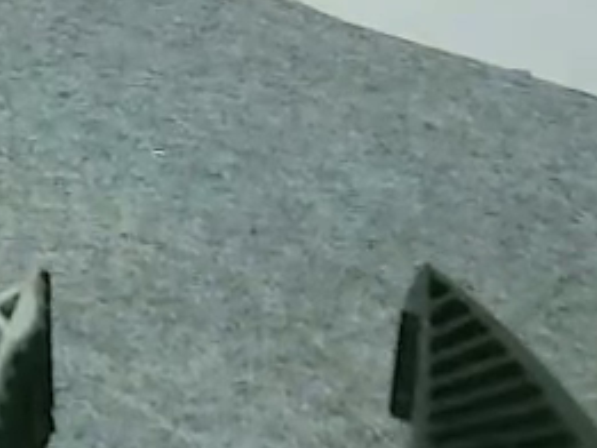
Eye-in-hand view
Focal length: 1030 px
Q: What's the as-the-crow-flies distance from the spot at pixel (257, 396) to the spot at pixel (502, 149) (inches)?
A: 7.3 inches
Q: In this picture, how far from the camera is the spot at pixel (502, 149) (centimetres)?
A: 44.3 centimetres
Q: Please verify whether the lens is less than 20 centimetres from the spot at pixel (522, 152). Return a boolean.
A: false
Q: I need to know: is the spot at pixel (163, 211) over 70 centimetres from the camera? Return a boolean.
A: false
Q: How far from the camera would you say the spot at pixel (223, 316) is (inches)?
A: 12.9 inches
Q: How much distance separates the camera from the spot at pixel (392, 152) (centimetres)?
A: 42.1 centimetres
